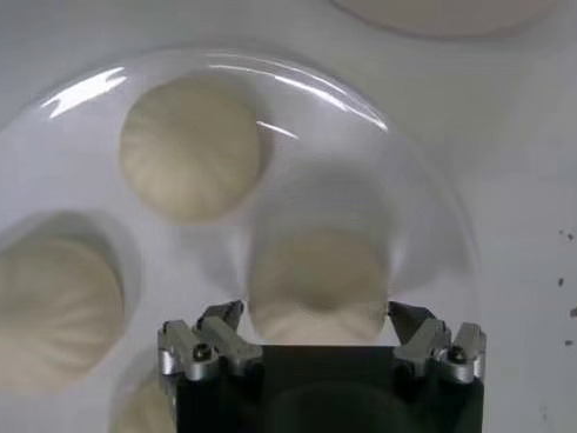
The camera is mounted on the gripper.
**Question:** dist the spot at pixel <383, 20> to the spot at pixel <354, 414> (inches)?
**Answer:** 9.5 in

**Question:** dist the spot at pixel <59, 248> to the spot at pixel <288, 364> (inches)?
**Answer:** 5.7 in

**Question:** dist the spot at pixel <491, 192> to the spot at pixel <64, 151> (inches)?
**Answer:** 10.8 in

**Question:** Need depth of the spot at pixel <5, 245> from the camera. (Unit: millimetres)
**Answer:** 228 mm

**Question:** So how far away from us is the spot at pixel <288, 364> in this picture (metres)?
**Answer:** 0.153 m

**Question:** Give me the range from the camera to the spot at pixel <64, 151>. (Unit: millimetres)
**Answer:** 231 mm

